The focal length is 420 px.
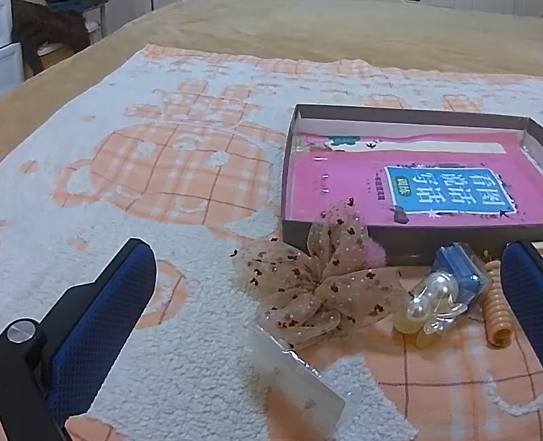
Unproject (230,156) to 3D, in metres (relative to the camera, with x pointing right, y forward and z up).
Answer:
(-0.043, 0.438, 0.066)

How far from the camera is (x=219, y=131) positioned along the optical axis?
0.491m

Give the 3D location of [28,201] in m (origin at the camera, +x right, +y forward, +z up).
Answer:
(-0.235, 0.357, 0.006)

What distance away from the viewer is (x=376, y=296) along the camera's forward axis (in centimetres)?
23.5

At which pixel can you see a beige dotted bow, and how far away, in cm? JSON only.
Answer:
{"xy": [326, 288], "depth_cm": 24.3}

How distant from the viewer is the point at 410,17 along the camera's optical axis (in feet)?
4.121

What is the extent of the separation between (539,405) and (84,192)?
1.324 feet

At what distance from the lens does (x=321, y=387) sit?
194mm

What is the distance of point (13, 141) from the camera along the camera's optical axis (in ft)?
1.489

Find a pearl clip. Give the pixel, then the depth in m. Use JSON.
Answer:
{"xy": [429, 298], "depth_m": 0.242}

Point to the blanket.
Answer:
[117, 236]

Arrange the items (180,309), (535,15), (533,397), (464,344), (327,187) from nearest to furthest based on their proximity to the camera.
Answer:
(533,397), (464,344), (180,309), (327,187), (535,15)

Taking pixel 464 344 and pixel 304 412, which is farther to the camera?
pixel 464 344

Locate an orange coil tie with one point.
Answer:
(497, 309)

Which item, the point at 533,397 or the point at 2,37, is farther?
the point at 2,37

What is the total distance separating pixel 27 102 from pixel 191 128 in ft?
1.033

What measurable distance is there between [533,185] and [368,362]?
11.52 inches

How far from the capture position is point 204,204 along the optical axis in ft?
1.230

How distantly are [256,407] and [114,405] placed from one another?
7.9 cm

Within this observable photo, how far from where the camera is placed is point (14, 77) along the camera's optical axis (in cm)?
134.2

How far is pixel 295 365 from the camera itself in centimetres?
20.4
